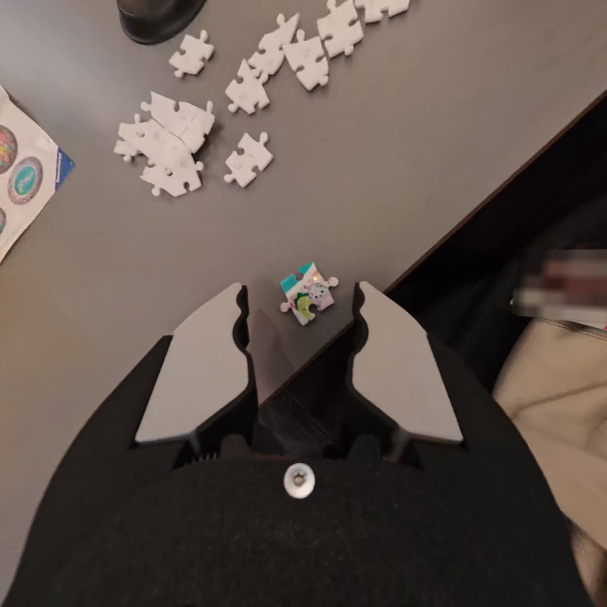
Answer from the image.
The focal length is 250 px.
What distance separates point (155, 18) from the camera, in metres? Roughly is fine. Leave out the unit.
0.20
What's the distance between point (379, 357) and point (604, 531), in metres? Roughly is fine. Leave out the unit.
0.13
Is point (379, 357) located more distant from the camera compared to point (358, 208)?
No.
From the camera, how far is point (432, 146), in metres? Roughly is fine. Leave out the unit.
0.14
